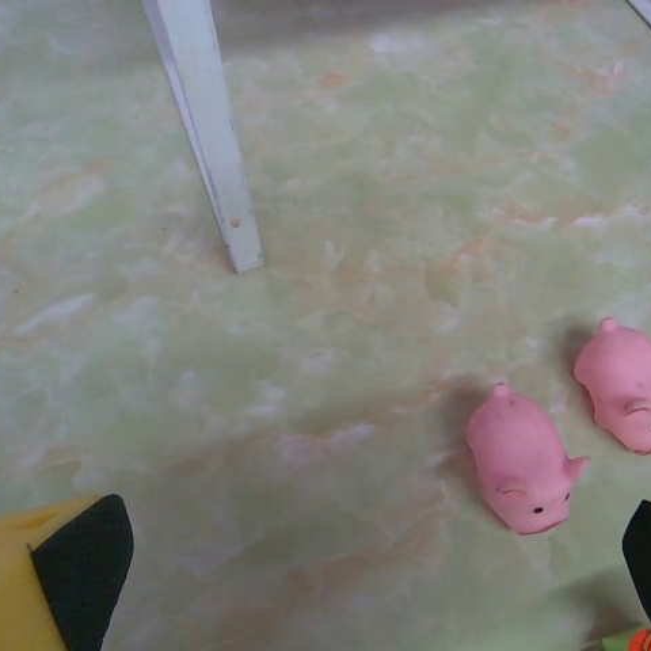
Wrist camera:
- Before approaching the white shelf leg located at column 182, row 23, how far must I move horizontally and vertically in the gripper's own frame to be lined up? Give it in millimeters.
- It's 48 millimeters left and 74 millimeters up.
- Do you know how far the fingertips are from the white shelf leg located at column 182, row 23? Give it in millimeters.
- roughly 116 millimeters
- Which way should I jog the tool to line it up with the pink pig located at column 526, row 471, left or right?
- Right, no doubt.
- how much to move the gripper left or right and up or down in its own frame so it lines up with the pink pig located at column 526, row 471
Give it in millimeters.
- Move the gripper 47 millimeters right and 52 millimeters down.
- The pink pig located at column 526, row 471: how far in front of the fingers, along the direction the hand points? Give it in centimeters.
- 5.8 centimeters ahead.
